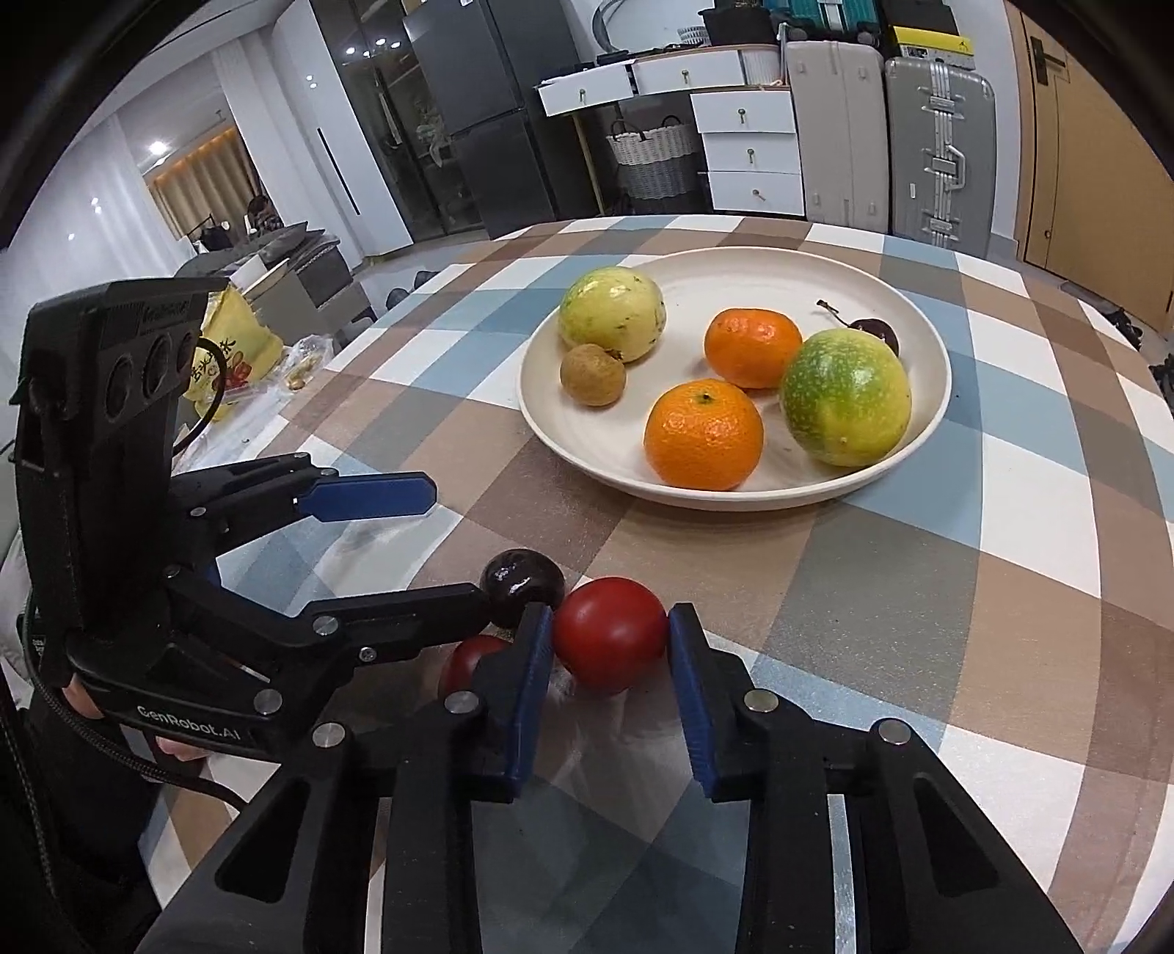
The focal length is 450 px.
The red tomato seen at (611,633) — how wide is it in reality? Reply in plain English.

Around 3.2 cm across.

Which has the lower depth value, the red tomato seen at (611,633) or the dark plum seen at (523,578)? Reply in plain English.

The red tomato is the nearer one.

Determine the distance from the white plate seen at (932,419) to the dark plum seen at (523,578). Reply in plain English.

Just about 16.3 cm.

